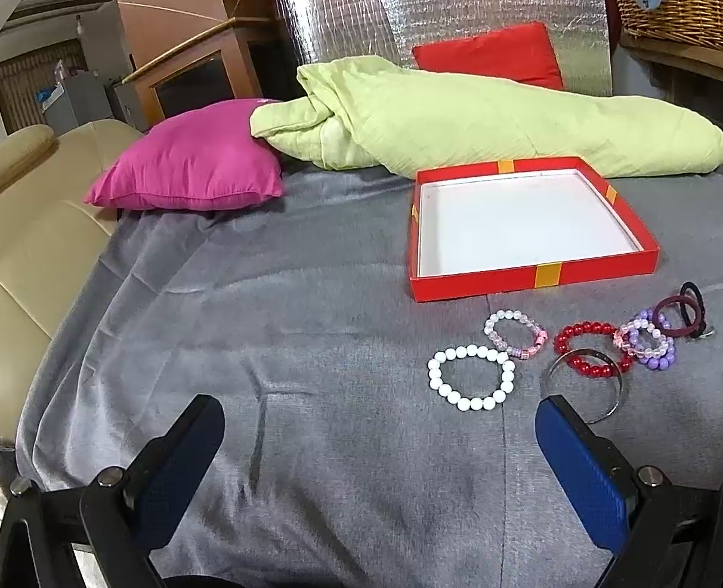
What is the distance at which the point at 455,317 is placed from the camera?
13.13 inches

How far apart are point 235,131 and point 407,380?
569mm

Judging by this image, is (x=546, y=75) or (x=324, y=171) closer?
(x=324, y=171)

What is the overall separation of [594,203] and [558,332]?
24.9 cm

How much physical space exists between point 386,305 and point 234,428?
7.51 inches

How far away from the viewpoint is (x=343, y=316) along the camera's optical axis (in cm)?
37.4

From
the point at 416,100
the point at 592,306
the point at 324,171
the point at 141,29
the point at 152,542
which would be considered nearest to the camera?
the point at 152,542

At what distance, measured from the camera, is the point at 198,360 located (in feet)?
1.247

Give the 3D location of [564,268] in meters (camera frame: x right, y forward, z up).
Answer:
(0.192, 0.310, 0.024)

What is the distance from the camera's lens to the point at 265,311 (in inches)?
16.31

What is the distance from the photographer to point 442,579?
0.174 meters

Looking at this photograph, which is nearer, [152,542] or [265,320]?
[152,542]

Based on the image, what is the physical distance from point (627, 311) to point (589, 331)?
52mm

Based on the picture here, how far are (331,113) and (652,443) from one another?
0.622 metres

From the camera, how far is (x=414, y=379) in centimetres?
28.9

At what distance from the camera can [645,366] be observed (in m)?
0.226

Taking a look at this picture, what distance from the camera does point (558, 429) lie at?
3.50 inches

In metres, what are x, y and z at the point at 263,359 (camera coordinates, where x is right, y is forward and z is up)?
(-0.098, 0.353, -0.065)

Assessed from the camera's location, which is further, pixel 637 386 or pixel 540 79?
pixel 540 79

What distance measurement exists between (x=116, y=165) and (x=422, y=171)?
57.1 cm

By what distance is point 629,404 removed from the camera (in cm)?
21.1

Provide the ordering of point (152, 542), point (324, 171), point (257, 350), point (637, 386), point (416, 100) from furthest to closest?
point (324, 171)
point (416, 100)
point (257, 350)
point (637, 386)
point (152, 542)

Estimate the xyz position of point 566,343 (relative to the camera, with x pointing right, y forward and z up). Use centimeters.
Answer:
(17.1, 27.1, -4.2)
